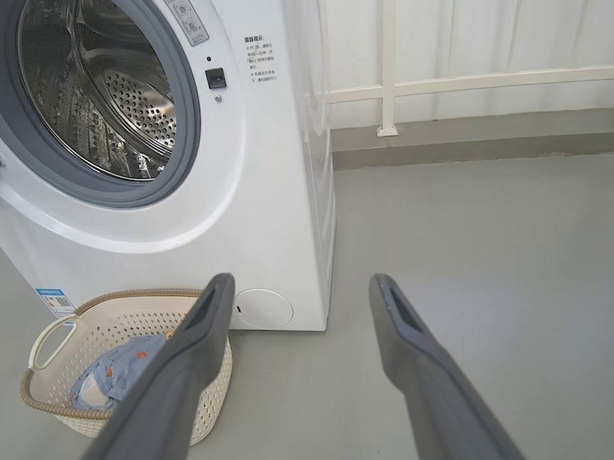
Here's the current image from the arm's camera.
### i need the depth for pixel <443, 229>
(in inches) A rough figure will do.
Approximately 34 inches.

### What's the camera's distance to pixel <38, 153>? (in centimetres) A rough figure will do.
Depth: 49 centimetres.

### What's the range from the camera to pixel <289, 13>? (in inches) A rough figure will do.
That's 14 inches.

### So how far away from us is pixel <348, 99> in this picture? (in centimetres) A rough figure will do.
115 centimetres or so.

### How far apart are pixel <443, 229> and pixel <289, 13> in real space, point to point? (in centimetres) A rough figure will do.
That's roughly 65 centimetres.

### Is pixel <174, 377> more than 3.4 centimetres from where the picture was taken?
Yes.

